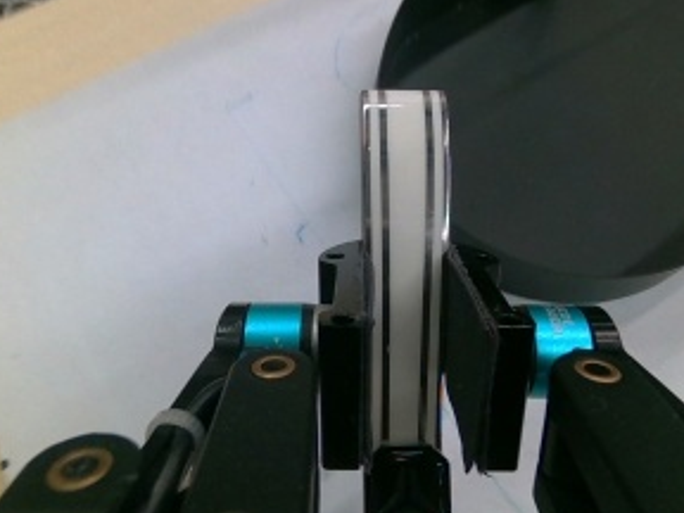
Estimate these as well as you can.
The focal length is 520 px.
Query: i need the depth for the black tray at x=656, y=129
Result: 21.5 centimeters.
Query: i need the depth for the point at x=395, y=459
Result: 7.8 centimeters.
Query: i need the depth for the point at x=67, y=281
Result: 19.1 centimeters.
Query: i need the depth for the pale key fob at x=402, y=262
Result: 8.6 centimeters.
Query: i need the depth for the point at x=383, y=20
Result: 24.1 centimeters.
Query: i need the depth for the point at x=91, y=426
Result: 17.2 centimeters.
